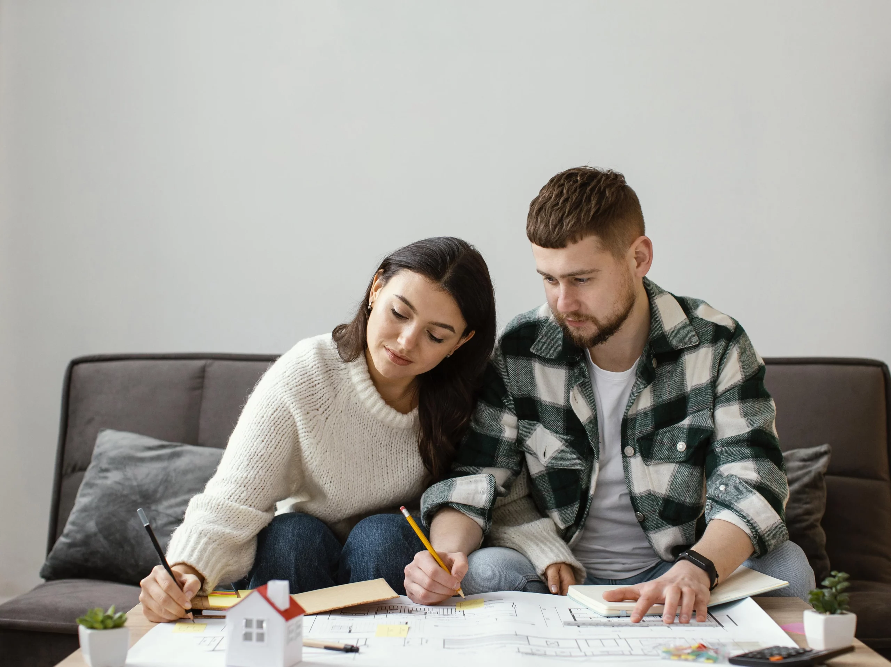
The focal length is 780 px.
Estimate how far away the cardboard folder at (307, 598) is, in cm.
110.7
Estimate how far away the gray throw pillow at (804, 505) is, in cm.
168.7
